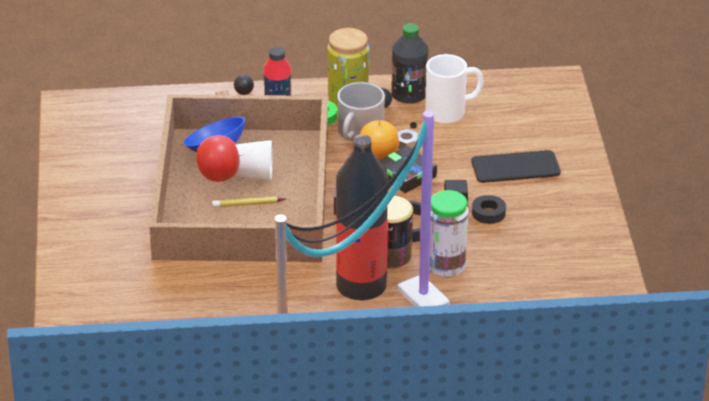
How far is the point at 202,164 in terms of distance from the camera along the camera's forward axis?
419.4 centimetres

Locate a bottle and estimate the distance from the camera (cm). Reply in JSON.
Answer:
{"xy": [409, 66], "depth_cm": 444.9}

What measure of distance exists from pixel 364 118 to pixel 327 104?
0.075 metres

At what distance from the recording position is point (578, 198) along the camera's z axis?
4.268 meters

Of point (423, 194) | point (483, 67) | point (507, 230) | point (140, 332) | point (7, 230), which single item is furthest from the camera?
point (483, 67)

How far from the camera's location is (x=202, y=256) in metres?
4.114

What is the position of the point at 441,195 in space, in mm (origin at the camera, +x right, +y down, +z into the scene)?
(149, -9, 4034)

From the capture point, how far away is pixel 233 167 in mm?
4200

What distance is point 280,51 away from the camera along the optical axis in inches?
174.31

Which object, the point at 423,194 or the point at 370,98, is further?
the point at 370,98

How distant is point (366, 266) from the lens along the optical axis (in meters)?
3.991

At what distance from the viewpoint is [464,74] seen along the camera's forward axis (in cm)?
440.9

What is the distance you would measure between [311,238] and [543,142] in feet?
1.843

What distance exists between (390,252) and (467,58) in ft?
5.781

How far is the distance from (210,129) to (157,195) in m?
0.283

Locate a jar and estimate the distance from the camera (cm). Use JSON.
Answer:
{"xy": [448, 234], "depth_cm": 402.2}

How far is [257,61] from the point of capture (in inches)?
226.71

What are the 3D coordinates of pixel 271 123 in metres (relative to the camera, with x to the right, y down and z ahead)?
(-0.157, -0.146, 4.417)

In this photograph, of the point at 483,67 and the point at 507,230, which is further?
the point at 483,67
